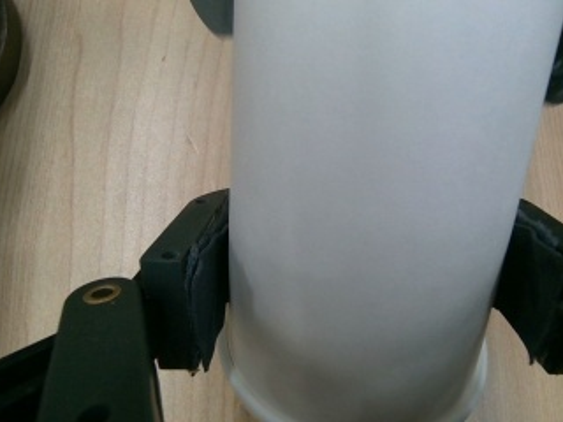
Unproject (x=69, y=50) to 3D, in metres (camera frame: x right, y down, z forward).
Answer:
(-0.085, -0.065, 0.162)

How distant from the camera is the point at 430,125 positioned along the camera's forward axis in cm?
5.0

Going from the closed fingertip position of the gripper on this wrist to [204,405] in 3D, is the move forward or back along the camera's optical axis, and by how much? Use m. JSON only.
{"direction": "forward", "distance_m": 0.022}

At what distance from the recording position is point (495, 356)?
5.70 inches

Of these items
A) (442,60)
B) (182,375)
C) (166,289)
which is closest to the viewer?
(442,60)

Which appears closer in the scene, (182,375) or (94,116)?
(182,375)

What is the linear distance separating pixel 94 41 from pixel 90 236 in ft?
0.27

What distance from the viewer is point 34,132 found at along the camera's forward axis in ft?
0.50

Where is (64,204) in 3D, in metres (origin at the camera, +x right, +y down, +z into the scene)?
(-0.079, -0.002, 0.147)

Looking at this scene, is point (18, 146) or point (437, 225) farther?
point (18, 146)

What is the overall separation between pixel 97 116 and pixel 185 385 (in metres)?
0.11

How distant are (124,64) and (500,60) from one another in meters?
0.15

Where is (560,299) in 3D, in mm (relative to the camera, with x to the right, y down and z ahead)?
(48, 15, 61)

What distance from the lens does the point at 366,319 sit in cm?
6.4

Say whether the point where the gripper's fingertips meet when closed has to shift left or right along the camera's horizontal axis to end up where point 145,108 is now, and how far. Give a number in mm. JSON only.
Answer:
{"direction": "left", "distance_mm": 74}

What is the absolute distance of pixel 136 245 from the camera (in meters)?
0.14

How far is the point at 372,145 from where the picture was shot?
2.06 inches

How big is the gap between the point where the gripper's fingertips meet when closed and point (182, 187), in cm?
7.2

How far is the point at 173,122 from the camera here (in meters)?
0.16

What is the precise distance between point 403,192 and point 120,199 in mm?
123

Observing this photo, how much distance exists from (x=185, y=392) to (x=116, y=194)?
0.08 meters

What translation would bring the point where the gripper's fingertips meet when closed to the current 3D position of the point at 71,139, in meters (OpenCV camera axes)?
(-0.100, -0.035, 0.041)

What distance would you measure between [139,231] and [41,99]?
66 millimetres

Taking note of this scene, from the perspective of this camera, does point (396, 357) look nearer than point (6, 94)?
Yes

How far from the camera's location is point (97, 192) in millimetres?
149

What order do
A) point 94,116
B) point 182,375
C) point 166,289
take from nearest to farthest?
point 166,289 < point 182,375 < point 94,116

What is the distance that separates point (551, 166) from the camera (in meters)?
0.17
